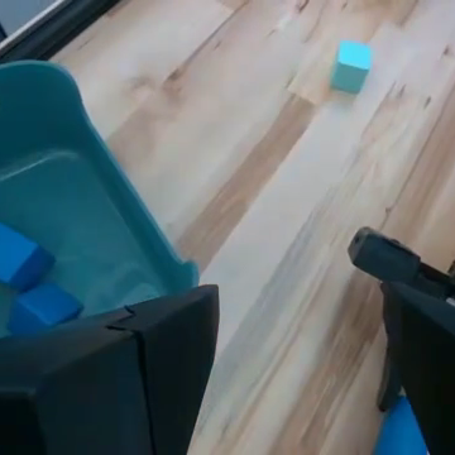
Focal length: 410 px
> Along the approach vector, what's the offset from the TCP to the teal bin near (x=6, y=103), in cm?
18.7
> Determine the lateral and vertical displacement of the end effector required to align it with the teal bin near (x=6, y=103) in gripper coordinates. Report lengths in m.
left by 0.182 and up by 0.044
